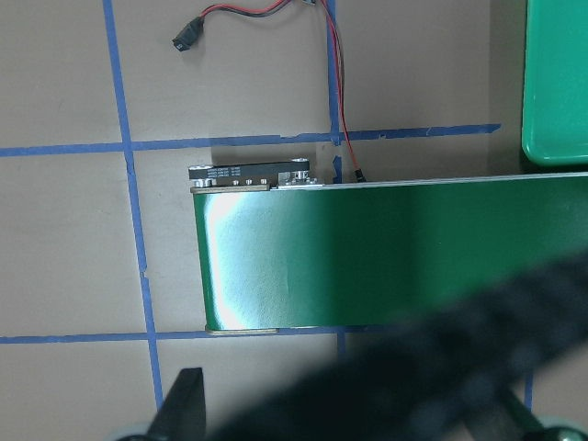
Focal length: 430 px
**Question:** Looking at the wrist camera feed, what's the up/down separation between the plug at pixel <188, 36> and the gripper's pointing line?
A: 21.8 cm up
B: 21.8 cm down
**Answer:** A

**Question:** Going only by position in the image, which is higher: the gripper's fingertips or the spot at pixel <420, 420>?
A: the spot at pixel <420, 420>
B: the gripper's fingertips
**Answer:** B

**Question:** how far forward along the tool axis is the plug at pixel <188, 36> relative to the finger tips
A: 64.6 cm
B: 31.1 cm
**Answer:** B

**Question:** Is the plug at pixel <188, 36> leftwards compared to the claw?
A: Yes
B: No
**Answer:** A

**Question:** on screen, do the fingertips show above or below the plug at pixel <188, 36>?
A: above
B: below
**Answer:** B

